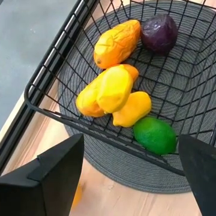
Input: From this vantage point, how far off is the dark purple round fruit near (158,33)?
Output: 321mm.
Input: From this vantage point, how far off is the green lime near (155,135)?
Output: 280mm.
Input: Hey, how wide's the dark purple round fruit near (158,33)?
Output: 61mm.
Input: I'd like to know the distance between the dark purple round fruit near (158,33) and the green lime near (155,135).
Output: 169mm.
